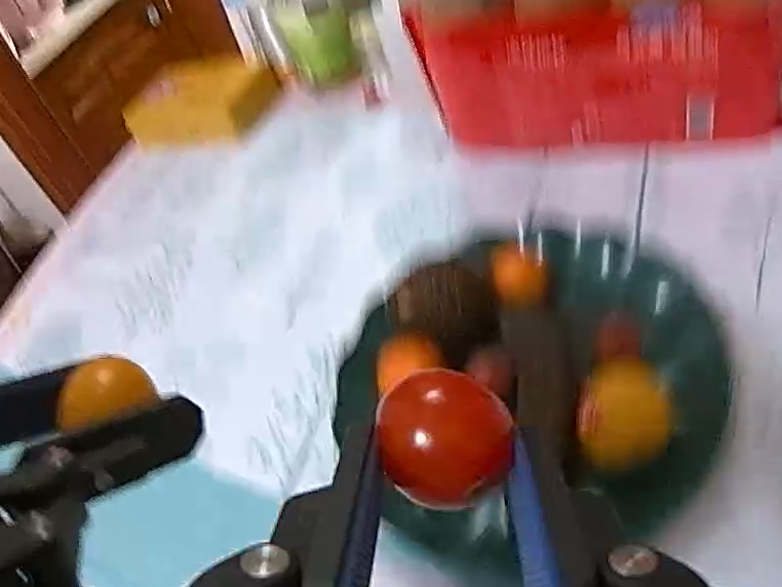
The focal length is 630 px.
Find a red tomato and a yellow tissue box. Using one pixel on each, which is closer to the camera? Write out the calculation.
Red tomato: pixel (444, 430), depth ≈ 11.1 cm
Yellow tissue box: pixel (217, 96), depth ≈ 64.6 cm
Comparison: 11.1 < 64.6
Answer: red tomato
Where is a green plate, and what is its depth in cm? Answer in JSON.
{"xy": [598, 277], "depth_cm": 41.0}
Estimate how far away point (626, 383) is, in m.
0.315
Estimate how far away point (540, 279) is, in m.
0.398
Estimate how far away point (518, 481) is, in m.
0.111
